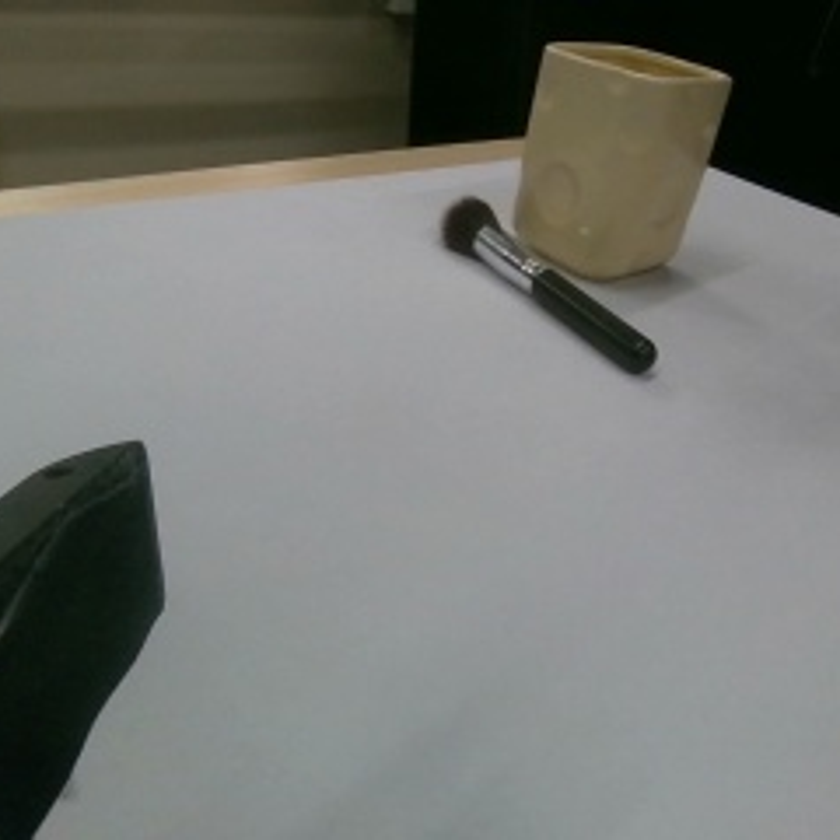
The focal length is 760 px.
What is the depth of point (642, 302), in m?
0.411
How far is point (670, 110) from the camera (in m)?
0.370
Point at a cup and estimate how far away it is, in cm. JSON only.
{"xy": [631, 103], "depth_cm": 36.6}
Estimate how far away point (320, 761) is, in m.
0.176
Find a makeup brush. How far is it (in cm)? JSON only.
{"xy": [477, 236], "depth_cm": 41.6}
